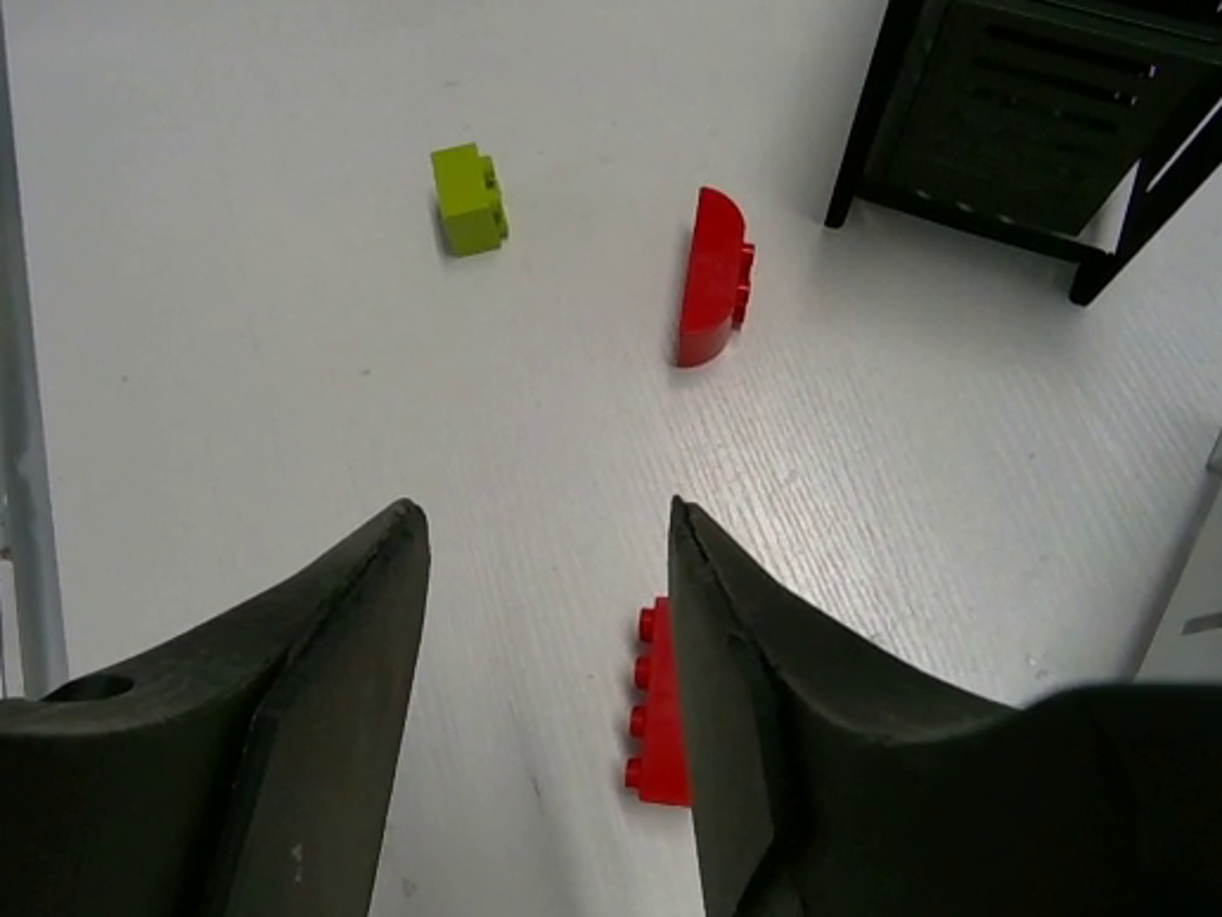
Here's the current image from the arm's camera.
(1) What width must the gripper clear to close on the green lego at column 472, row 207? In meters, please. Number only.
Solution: 0.026
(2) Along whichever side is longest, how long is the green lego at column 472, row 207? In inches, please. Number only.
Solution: 1.7
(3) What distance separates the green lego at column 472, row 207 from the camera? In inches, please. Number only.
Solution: 14.3
